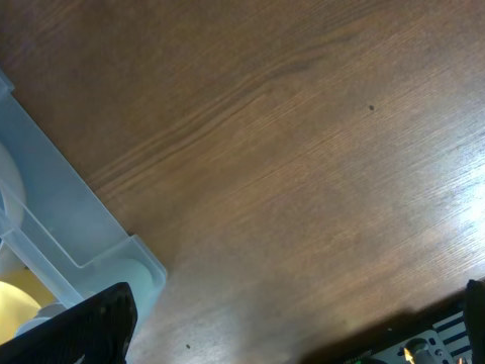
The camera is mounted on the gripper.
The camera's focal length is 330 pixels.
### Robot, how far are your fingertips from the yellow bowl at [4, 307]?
approx 16.7 inches

